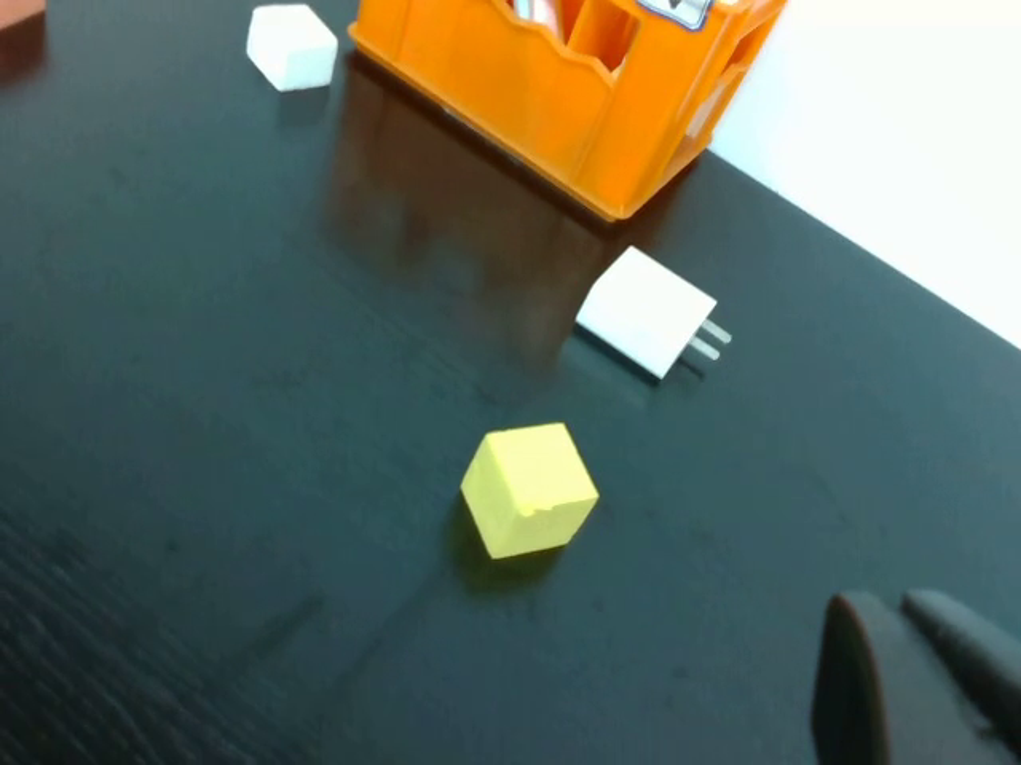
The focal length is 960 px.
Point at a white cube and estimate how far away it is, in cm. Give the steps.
Location: (292, 47)
Opposite edges: (248, 47), (337, 47)
Size in the image = 337 − 248 = 89 px
Real size ≈ 4.7 cm
Distance from the camera = focal length × real size ÷ size in the image = 960 × 4.7 ÷ 89 = 50.7 cm
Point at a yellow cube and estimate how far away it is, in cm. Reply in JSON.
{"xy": [530, 493], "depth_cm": 35.7}
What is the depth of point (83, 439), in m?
0.350
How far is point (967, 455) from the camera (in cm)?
51.6
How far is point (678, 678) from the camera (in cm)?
37.3
